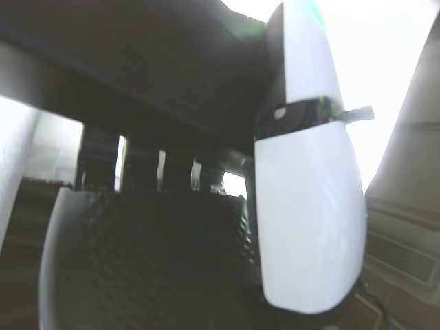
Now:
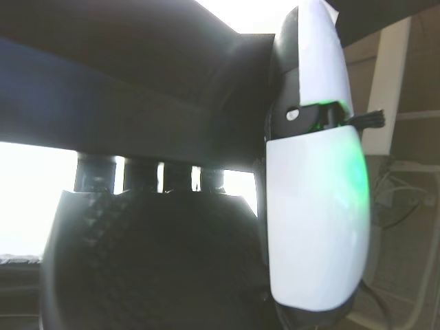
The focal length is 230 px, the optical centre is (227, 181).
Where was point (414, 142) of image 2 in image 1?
out of view
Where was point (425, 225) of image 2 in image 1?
out of view
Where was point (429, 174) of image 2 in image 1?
out of view
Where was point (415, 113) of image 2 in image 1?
out of view
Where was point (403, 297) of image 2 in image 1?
out of view
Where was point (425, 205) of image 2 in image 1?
out of view
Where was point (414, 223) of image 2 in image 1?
out of view
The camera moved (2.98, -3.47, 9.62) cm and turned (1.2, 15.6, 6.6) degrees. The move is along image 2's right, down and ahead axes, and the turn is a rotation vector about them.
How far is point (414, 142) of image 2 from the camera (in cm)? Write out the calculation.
Match in image 1: out of view, so can't triangulate
Estimated depth ≈ 189.7 cm
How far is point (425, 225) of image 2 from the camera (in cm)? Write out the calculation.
Match in image 1: out of view, so can't triangulate
Estimated depth ≈ 184.1 cm
